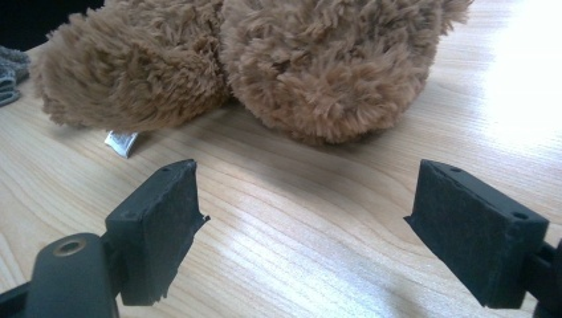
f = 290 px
Q: depth of the point at (206, 198) relative to the point at (338, 252), how much more
Report lengths in cm. Digits only.
A: 3.8
Q: depth of the point at (358, 240) relative to the point at (143, 255), how much more
Report lengths in cm. Digits only.
A: 7.3
Q: depth of the point at (23, 184) relative to the point at (503, 204), how much more
Report lengths in cm. Digits only.
A: 14.6
Q: Tell me how far it is between the point at (143, 255) and the point at (358, 240). Report lengths in cm. Digits only.
A: 10.1
Q: What distance separates the point at (150, 239) from the camera, in cm? Digits only.
A: 6.5
